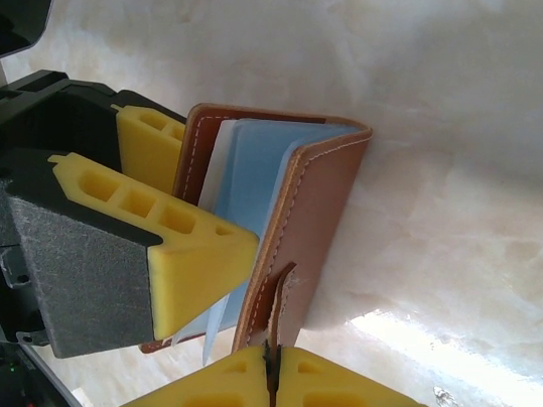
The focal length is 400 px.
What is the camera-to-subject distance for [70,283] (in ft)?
0.340

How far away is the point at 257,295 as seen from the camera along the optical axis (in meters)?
0.106

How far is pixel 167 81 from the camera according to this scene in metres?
0.234

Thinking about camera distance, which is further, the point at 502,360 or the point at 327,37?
the point at 327,37

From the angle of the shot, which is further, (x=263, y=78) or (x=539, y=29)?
(x=263, y=78)

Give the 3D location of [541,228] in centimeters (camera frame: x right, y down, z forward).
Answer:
(8.7, 0.8, 12.6)

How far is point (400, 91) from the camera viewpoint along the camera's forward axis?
0.150m

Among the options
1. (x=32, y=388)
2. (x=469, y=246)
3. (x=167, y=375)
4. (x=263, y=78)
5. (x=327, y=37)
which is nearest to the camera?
(x=469, y=246)

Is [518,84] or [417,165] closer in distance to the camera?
[518,84]

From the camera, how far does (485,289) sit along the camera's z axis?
139mm

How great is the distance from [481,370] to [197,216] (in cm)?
11.8

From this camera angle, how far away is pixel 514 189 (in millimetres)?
130

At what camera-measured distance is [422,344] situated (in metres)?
0.156

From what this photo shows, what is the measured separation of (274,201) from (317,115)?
8.0 centimetres

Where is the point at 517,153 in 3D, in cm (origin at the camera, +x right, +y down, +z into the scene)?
(8.0, -1.6, 12.8)

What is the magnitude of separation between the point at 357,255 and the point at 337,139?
0.065 metres

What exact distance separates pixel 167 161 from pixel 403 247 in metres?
0.097

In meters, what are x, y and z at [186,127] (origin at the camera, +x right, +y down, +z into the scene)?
(-0.025, -0.023, 0.119)

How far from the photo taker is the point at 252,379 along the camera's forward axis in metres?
0.073

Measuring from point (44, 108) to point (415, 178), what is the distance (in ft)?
0.439

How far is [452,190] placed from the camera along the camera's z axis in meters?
0.142

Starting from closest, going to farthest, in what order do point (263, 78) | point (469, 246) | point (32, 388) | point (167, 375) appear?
point (469, 246), point (263, 78), point (167, 375), point (32, 388)

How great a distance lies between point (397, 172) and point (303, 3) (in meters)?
0.083
